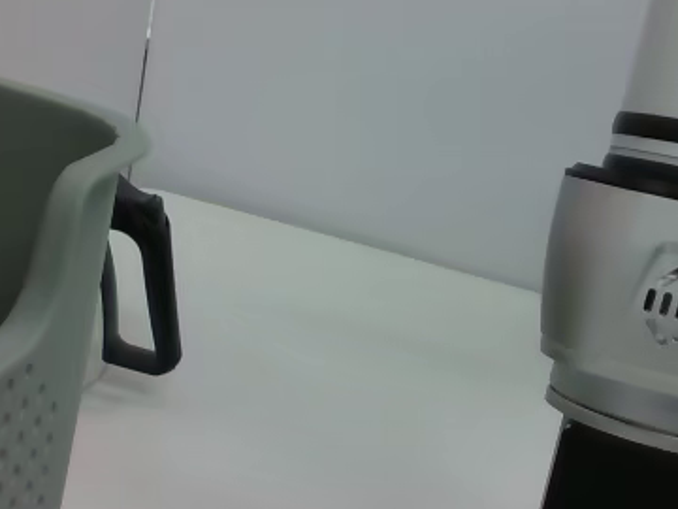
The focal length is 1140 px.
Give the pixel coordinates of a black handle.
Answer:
(144, 279)

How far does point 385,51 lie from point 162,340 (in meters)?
0.383

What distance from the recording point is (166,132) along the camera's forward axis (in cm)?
92.8

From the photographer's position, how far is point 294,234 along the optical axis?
90.0 centimetres

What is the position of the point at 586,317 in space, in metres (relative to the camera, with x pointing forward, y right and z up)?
(0.309, 0.066, -0.017)

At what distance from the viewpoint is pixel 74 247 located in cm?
28.6

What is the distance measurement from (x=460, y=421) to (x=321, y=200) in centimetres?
31.8

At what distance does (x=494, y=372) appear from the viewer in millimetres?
723

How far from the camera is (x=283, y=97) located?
902mm

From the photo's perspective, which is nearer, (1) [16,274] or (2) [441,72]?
(1) [16,274]

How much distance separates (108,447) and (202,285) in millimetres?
232

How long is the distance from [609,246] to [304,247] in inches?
22.59

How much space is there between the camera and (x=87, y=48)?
0.809 m

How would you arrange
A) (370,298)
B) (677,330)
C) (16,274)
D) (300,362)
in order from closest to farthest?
(677,330) < (16,274) < (300,362) < (370,298)

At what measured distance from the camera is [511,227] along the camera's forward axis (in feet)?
2.942

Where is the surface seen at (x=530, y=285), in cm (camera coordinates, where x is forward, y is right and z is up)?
(90.5, 15.0, -2.4)

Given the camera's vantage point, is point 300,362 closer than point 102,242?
No

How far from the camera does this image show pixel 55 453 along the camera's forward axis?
13.08 inches
